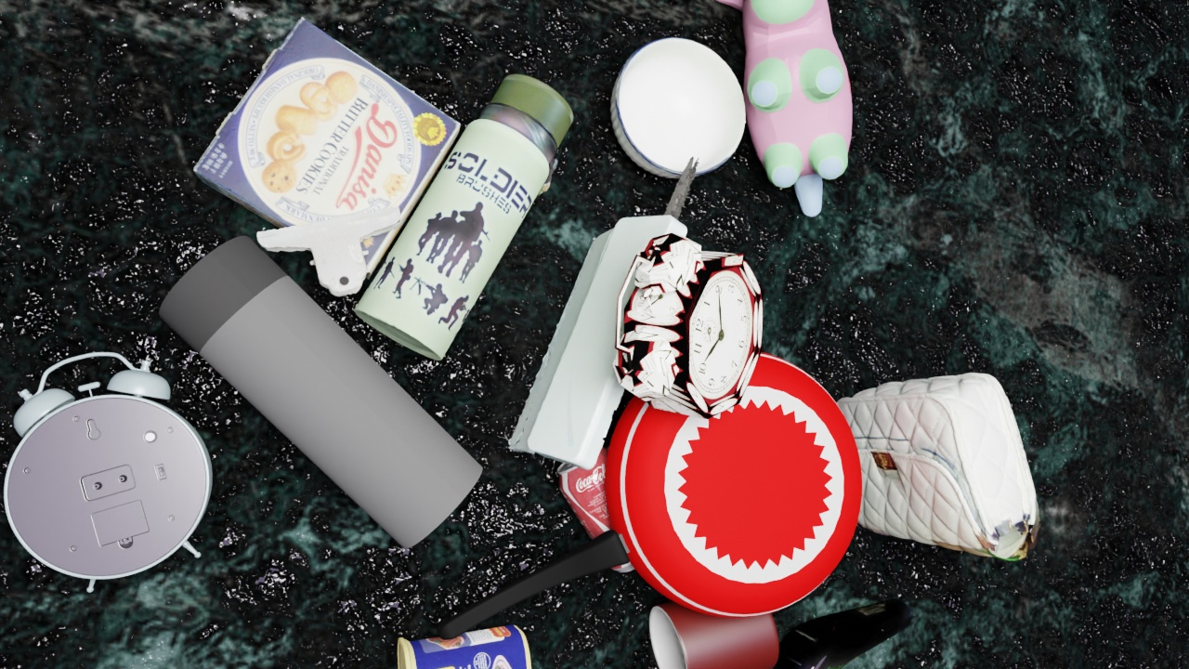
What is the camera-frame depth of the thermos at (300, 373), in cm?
62.1
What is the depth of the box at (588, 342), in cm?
65.9
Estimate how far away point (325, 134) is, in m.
0.636
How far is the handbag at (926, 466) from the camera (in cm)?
71.2
